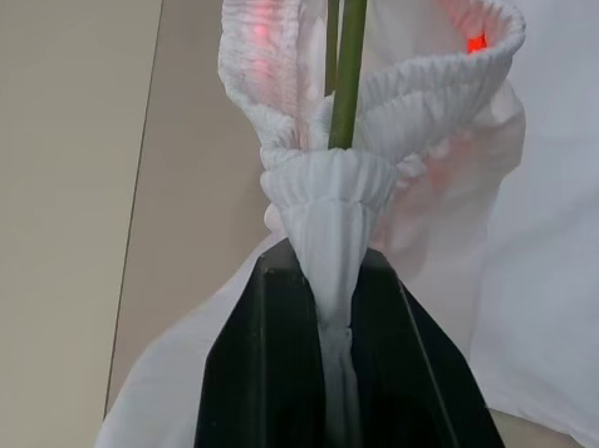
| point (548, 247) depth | 23.1 centimetres |
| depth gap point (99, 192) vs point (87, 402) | 6.7 centimetres |
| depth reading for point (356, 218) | 7.3 centimetres |
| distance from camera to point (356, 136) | 8.3 centimetres |
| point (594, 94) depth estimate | 25.6 centimetres |
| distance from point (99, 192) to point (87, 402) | 14.2 centimetres |
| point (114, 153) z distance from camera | 34.9 centimetres |
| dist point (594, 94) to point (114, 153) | 29.7 centimetres |
